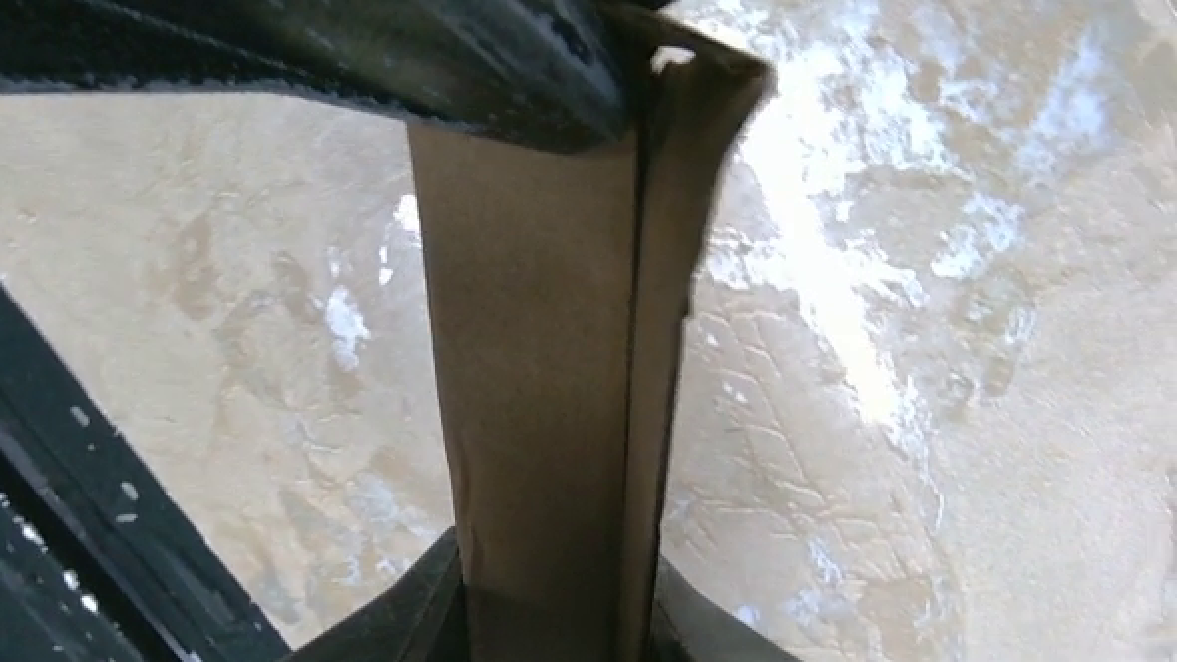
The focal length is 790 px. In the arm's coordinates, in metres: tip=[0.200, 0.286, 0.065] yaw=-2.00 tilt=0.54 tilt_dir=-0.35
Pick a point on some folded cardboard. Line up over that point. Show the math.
Folded cardboard: at (539, 349)
Spot straight below the gripper: (547, 537)
Offset right in the image ~ 0.004 m
Offset up in the image ~ 0.050 m
Image right, in the arm's axes = (cos(yaw), sin(yaw)) = (cos(-2.00), sin(-2.00)) = (-0.416, -0.909)
Image up, in the arm's axes = (-sin(yaw), cos(yaw)) = (0.909, -0.416)
Move = offset right * image right + offset up * image up = 0.004 * (-0.416, -0.909) + 0.050 * (0.909, -0.416) = (0.044, -0.024) m
Goal = tip + move = (0.200, 0.286) + (0.044, -0.024) = (0.244, 0.262) m
Distance to move = sqrt(0.044**2 + (-0.024)**2) = 0.050 m
Lined up before moving (within 0.02 m)? 0.050 >= 0.02, so no
